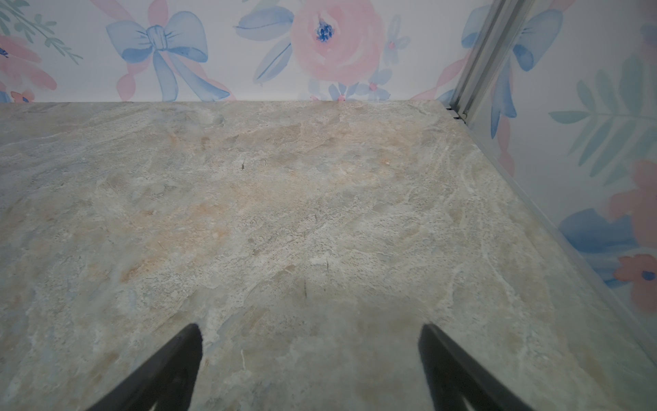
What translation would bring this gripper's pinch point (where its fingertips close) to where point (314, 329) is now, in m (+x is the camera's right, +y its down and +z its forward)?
(0.001, 0.034, 0.071)

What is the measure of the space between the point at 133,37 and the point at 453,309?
1.706ft

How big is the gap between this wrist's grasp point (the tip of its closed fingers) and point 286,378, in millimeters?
77

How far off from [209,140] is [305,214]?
18.7 cm

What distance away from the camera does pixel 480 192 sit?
0.842 ft

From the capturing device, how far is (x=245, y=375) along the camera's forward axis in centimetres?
14.8

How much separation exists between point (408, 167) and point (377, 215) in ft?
0.29

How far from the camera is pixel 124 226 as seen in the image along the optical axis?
0.22 meters

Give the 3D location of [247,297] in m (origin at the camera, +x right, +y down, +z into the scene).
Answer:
(-0.052, 0.068, 0.180)

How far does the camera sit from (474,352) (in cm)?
15.6

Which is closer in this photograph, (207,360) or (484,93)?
(207,360)

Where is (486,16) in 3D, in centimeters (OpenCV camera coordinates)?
(25.2, -25.7, 33.7)

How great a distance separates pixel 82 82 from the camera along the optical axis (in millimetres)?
377

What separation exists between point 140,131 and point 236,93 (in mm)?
160

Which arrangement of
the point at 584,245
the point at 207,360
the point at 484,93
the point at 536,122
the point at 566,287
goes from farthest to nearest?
the point at 484,93
the point at 536,122
the point at 584,245
the point at 566,287
the point at 207,360

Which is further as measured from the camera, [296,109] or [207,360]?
[296,109]

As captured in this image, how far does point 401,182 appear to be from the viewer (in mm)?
267

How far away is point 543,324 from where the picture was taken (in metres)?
0.17

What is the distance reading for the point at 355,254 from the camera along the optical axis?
0.20 metres

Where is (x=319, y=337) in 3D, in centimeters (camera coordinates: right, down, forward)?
(0.4, 8.8, 16.2)

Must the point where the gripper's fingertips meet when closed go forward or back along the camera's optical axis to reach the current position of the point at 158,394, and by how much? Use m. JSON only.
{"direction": "back", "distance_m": 0.026}

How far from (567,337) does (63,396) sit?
0.34 meters

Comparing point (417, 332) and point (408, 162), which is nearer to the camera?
point (417, 332)

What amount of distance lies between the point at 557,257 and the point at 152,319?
1.112 ft

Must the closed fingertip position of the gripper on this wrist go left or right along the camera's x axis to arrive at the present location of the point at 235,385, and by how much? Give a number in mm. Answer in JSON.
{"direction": "left", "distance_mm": 48}

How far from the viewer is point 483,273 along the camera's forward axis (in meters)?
0.19

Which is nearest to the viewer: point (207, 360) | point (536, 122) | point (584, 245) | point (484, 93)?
point (207, 360)
